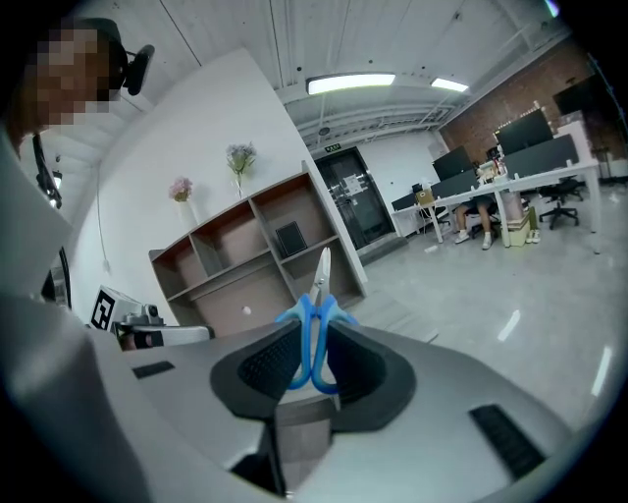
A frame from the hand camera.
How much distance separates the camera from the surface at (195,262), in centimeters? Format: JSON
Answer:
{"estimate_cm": 58.1}
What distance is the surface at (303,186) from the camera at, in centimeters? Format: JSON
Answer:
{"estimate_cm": 56.6}
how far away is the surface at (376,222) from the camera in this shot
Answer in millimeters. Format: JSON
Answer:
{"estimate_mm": 2844}
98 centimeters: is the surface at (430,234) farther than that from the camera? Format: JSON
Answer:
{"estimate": true}
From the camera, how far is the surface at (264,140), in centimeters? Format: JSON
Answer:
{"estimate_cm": 57.6}
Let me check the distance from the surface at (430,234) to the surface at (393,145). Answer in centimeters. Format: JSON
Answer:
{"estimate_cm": 202.9}
